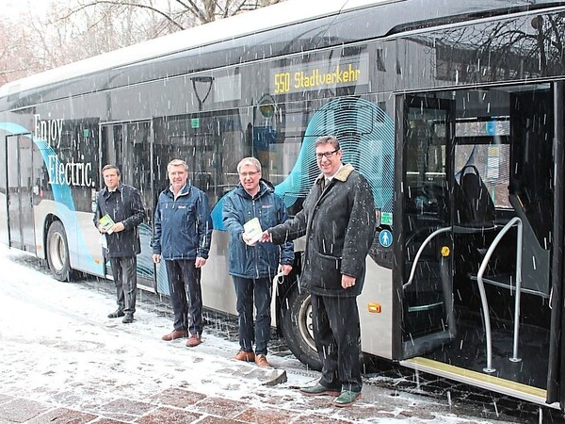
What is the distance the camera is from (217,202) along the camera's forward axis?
7008mm

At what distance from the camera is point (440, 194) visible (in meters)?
5.63

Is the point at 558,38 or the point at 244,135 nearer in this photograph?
the point at 558,38

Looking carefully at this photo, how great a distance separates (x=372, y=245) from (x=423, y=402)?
130 centimetres

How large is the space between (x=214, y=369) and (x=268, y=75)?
2.69 meters

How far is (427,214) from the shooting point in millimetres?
5519

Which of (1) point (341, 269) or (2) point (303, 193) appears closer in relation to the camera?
(1) point (341, 269)

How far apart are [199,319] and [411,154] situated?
2.94m

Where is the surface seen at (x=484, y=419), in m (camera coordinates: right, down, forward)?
(1.48, 1.52, 4.97)

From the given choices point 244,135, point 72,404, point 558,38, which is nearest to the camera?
point 558,38

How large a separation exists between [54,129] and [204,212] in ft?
15.2

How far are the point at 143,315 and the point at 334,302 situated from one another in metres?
4.07

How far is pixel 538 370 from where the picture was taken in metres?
5.19

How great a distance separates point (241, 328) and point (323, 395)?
1.21m

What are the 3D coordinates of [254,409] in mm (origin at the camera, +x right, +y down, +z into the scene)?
(-206, 1465, 5017)

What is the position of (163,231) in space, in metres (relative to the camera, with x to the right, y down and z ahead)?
(-1.22, 0.20, 6.90)

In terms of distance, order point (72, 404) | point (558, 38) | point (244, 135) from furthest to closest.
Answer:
point (244, 135) → point (72, 404) → point (558, 38)

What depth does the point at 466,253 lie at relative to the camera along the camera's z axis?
6.42m

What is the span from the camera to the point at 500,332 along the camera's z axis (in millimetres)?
6362

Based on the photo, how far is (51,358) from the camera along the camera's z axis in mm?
6266

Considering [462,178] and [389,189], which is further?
[462,178]

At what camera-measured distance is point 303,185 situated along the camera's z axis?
19.5 ft

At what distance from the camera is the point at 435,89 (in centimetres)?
490
